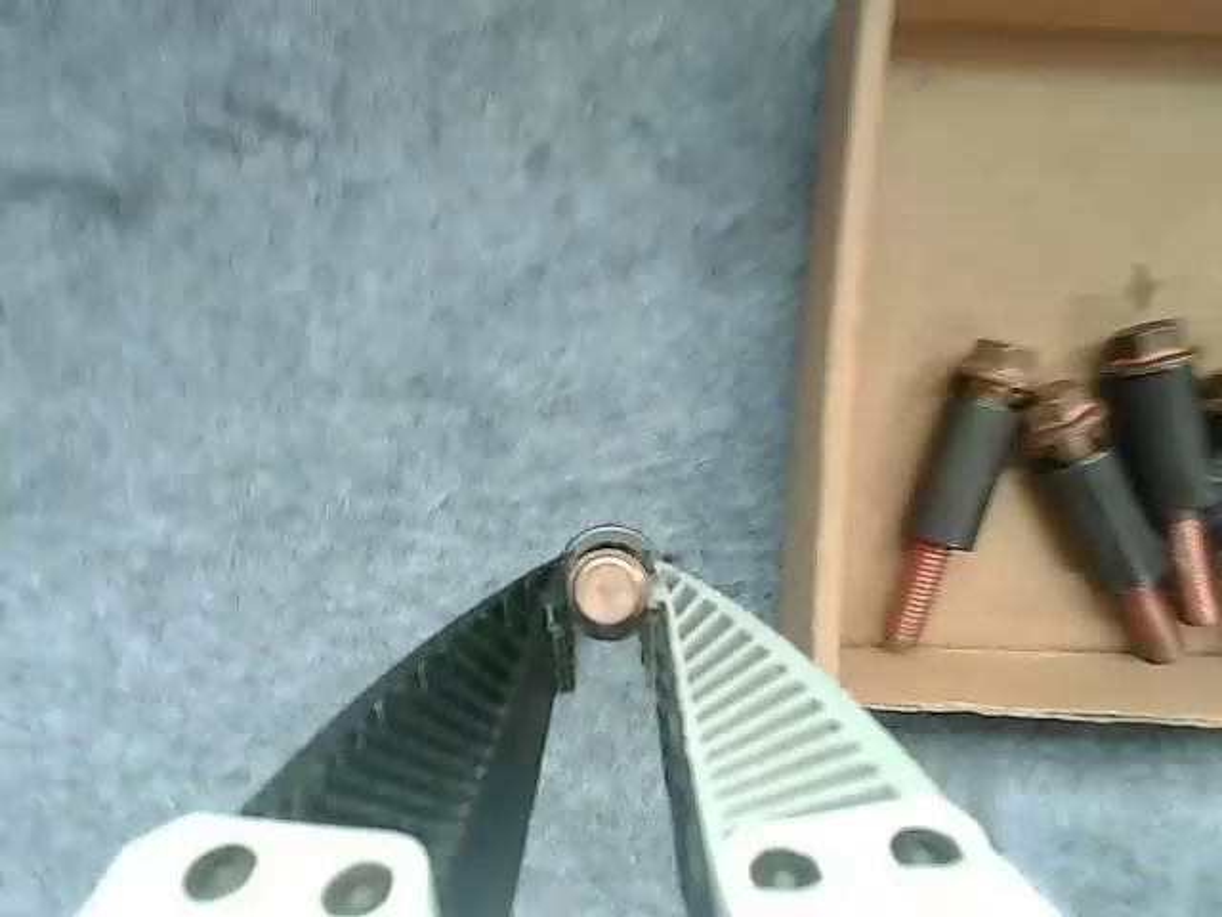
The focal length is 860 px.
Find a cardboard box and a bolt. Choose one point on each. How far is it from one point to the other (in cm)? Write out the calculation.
Cardboard box: pixel (1020, 190), depth ≈ 20.6 cm
Bolt: pixel (995, 373), depth ≈ 19.6 cm
Difference in the image plane ≈ 4.6 cm
Depth difference = 20.6 − 19.6 = 1.0 cm
Distance = √(difference in the image plane² + depth difference²) = √(4.6² + 1.0²) = 4.7 cm
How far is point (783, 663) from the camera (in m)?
0.101
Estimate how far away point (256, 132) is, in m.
0.208
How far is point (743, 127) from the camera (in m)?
0.206
